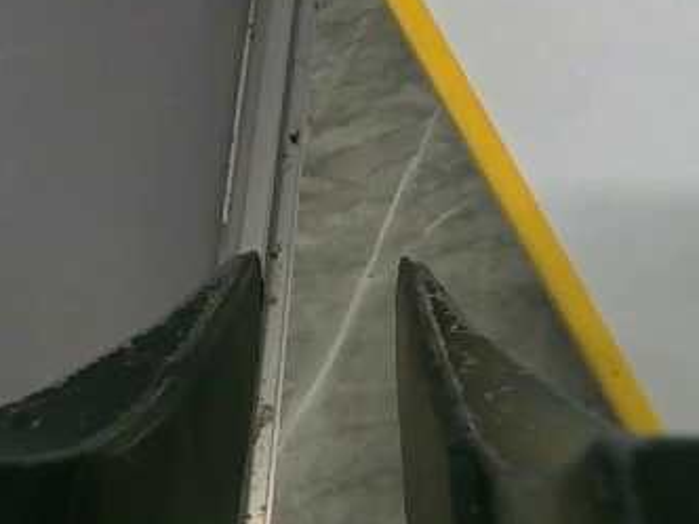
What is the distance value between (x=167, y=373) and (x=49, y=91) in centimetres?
14.7

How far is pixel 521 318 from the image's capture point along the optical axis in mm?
231

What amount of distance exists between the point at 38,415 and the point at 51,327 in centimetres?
13.8

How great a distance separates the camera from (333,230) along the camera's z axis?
0.262m

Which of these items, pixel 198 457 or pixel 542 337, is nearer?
pixel 198 457

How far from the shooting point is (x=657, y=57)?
0.531 feet

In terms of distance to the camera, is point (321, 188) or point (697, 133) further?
point (321, 188)

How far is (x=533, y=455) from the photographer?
0.228 ft

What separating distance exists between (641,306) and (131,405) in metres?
0.116

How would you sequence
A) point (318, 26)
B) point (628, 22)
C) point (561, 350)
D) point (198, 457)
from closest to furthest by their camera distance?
1. point (198, 457)
2. point (628, 22)
3. point (561, 350)
4. point (318, 26)

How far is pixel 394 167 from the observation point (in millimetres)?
265

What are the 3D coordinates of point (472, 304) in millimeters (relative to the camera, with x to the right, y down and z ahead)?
(35, 12, 238)

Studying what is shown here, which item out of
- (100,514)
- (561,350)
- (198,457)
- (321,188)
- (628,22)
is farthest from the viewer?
(321,188)

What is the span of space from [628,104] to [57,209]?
143 mm

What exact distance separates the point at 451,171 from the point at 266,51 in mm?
96

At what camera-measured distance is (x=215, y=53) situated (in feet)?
0.998

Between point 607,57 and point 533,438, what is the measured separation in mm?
110

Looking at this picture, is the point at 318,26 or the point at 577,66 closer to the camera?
the point at 577,66

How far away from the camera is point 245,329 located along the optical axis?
0.379ft

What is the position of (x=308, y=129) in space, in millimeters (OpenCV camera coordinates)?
(-14, -46, 283)

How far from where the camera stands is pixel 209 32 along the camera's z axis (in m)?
0.300

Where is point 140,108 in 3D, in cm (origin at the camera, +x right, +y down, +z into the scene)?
(-6.5, -4.8, 25.4)

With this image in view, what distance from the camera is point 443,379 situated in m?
0.092
